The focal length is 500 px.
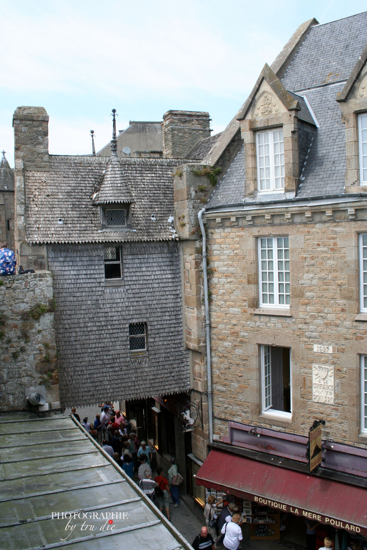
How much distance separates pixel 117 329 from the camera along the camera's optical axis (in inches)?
534

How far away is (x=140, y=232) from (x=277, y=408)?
5.95m

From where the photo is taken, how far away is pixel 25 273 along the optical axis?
1211cm

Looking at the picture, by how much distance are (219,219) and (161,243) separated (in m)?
2.03

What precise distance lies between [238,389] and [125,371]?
10.2 feet

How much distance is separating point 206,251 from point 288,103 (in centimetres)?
425

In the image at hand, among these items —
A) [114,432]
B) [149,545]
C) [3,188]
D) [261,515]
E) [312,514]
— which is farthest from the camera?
[3,188]

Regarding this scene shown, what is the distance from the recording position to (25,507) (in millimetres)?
6859

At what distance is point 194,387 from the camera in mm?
14242

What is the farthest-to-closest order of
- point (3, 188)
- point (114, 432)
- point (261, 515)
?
point (3, 188), point (114, 432), point (261, 515)

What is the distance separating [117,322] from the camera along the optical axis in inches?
534

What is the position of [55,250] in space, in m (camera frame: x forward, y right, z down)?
(12.93, -3.33, -0.64)

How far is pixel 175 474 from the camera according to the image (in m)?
14.8

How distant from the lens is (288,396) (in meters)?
13.2

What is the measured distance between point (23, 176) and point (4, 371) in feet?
17.3

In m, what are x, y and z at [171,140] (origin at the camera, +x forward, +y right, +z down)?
(20.67, -0.48, -5.60)

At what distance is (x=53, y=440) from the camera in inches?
391

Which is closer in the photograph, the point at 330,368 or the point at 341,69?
the point at 330,368

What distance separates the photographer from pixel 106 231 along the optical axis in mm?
13414

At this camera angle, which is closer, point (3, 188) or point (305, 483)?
point (305, 483)

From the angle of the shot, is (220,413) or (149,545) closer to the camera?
(149,545)

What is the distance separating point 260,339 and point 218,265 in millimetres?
2279

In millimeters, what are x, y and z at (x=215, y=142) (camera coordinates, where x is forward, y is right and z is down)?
(18625, 1186, -4962)
